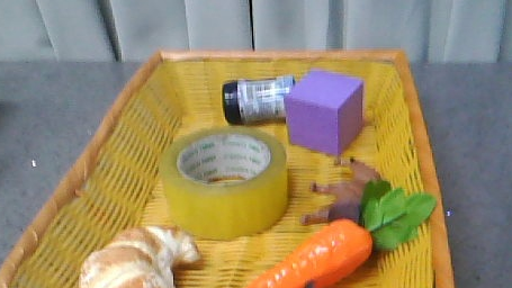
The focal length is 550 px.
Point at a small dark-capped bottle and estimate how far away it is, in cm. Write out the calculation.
Location: (253, 98)
Opposite edges: (258, 80), (261, 121)
Span in pixels = √((261 − 258)² + (121 − 80)²) = 41 px
Physical span ≈ 4.4 cm
Distance = focal length × physical span / span in pixels = 550 × 4.4 / 41 = 59.0 cm
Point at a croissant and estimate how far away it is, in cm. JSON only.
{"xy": [136, 272], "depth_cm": 37.1}
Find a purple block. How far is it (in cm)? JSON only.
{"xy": [325, 110], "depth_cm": 52.4}
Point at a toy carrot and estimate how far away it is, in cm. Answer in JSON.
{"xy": [310, 263], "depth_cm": 39.2}
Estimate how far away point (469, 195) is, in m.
0.521
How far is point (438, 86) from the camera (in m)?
0.695
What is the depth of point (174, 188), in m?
0.449
